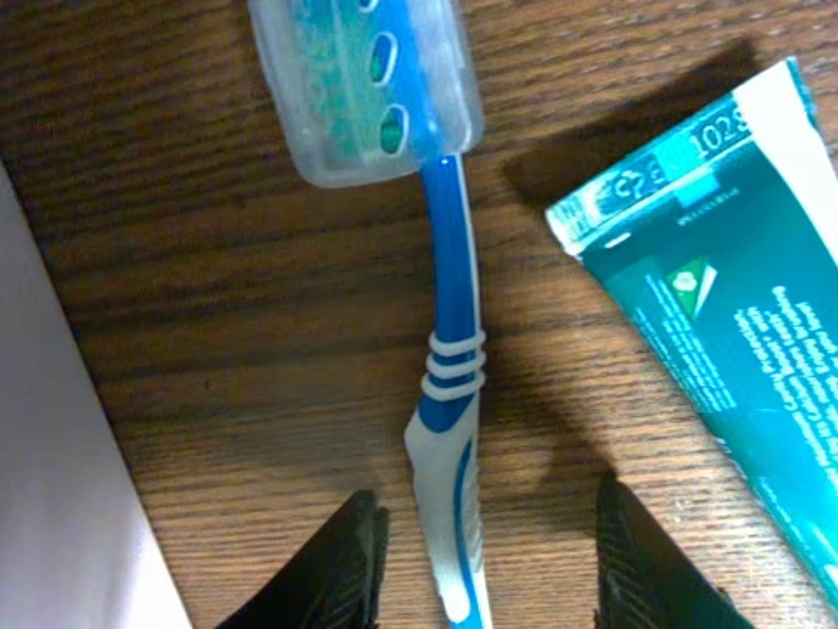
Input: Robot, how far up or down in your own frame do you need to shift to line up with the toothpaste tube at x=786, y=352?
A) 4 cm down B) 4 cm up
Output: B
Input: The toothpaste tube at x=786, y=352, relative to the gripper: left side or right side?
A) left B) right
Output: B
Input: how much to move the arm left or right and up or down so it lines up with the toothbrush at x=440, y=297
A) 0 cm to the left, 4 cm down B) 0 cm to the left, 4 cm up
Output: B
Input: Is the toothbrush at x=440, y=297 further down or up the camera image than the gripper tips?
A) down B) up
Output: B
